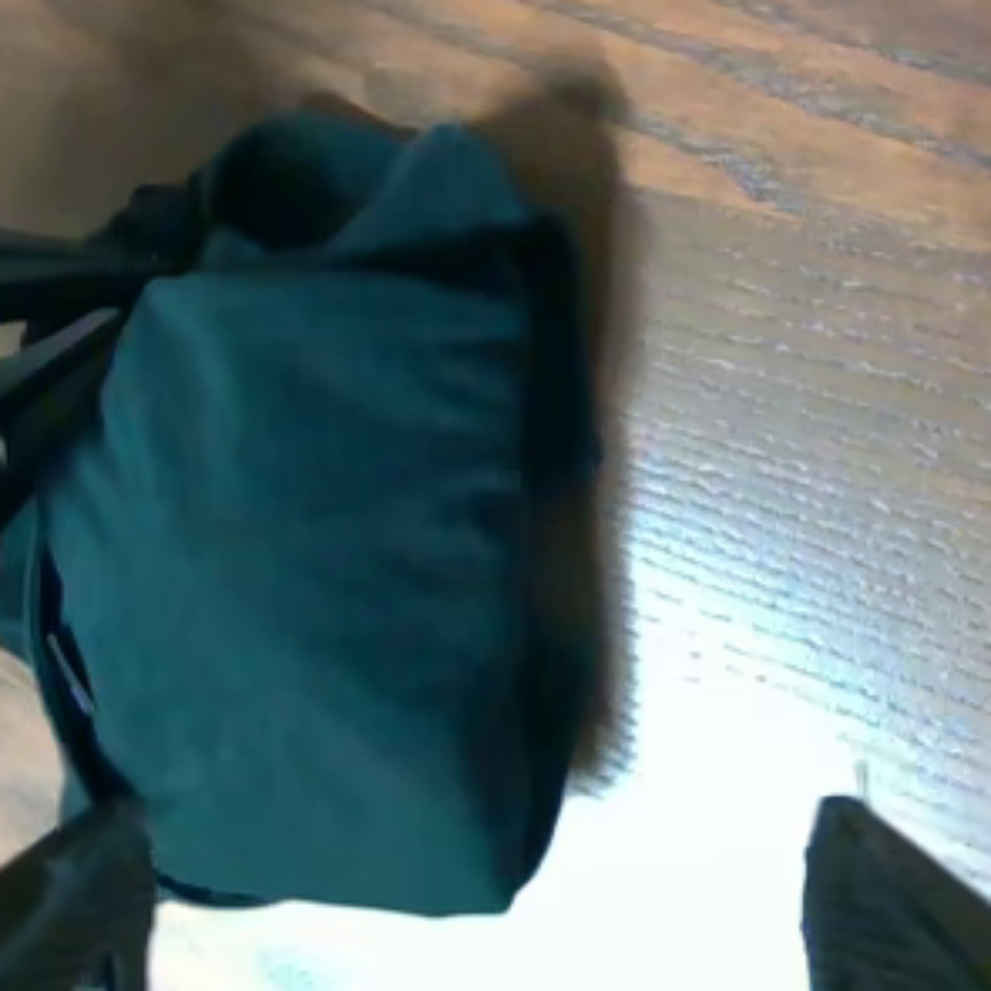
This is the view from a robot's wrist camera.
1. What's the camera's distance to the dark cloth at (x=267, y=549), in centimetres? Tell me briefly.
The dark cloth at (x=267, y=549) is at a depth of 21.6 cm.
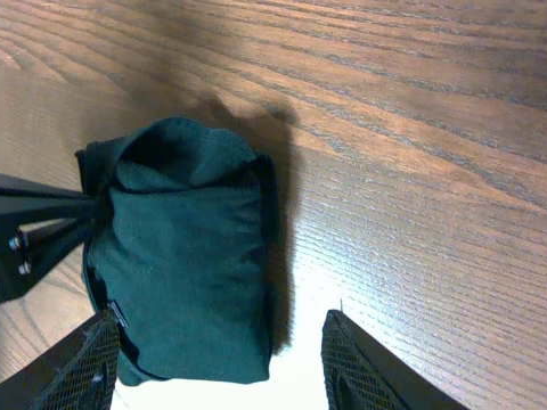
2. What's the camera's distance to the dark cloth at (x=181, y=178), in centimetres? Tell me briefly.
The dark cloth at (x=181, y=178) is at a depth of 22.5 cm.
